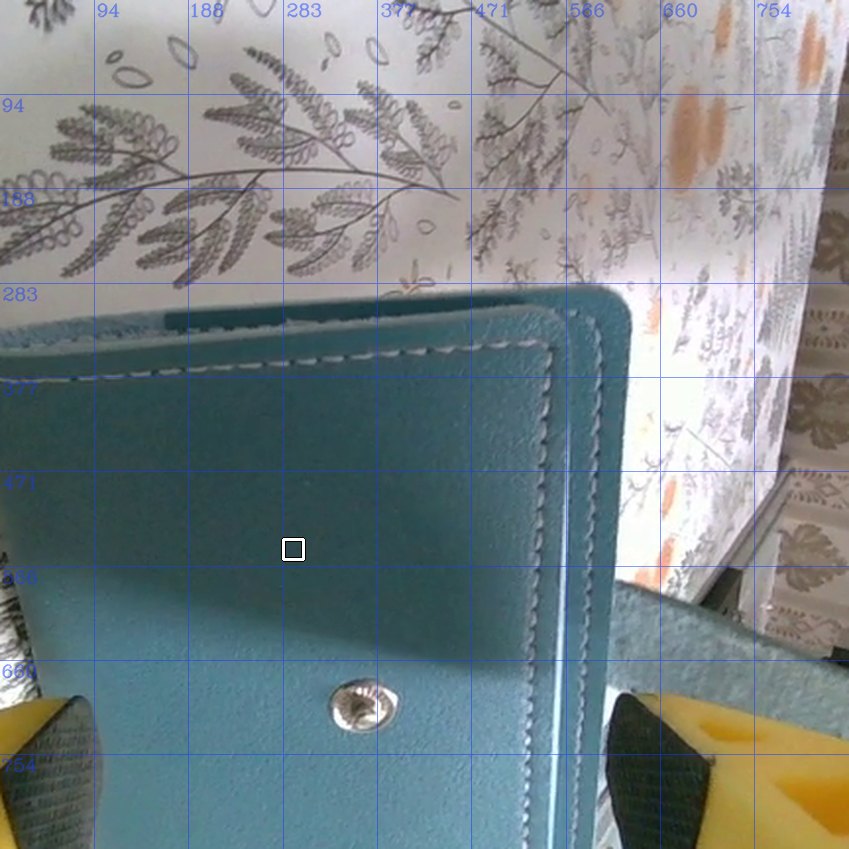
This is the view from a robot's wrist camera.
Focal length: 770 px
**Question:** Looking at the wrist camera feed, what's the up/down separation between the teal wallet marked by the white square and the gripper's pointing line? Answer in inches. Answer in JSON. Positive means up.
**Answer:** {"up_in": 0.8}

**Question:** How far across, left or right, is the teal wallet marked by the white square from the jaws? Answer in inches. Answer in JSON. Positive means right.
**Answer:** {"right_in": -0.3}

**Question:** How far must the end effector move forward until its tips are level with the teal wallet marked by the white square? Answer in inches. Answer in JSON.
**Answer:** {"estimate_in": 0.4}

